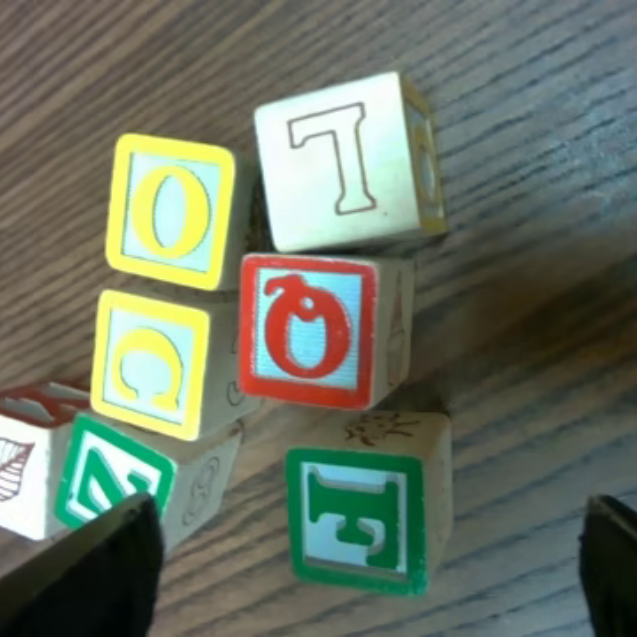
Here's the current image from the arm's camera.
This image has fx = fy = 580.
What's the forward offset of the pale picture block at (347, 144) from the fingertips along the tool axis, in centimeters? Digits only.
4.0
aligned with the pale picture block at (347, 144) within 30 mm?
no
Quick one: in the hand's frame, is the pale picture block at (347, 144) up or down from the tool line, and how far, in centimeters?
up 5.6
